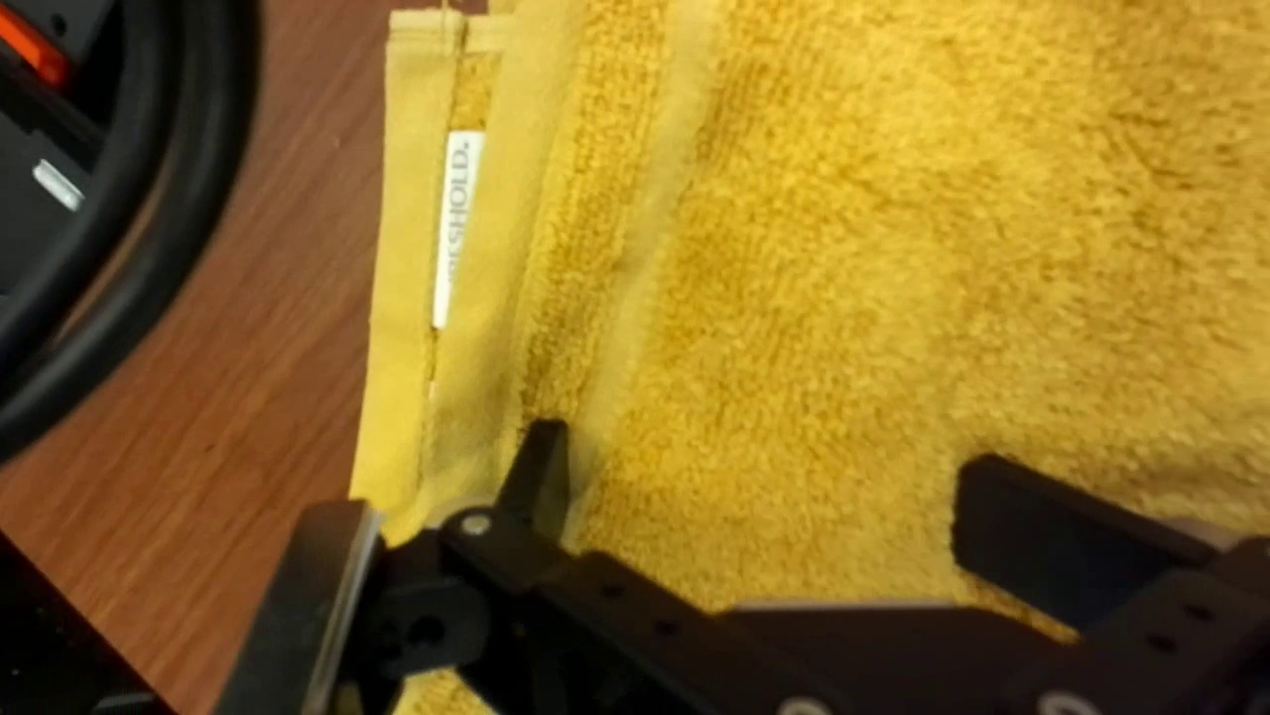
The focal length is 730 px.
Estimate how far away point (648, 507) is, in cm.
15.9
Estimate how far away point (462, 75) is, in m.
0.164
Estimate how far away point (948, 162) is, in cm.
13.8
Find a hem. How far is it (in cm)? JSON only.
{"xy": [402, 249], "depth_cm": 17.2}
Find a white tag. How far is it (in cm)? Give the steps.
Position in the image: (456, 227)
Edge pixels: (438, 330), (467, 130)
Apparent size = √((467 − 438)² + (330 − 130)²) = 202 px
True size ≈ 4.6 cm
Distance from the camera = focal length × true size ÷ apparent size = 730 × 4.6 ÷ 202 = 16.6 cm
